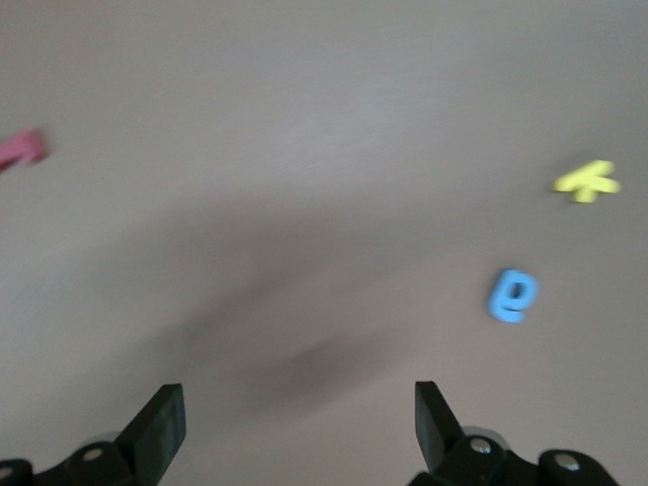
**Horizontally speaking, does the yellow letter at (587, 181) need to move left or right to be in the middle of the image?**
left

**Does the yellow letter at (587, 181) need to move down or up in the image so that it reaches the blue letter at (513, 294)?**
down

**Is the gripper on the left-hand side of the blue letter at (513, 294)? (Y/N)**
Y

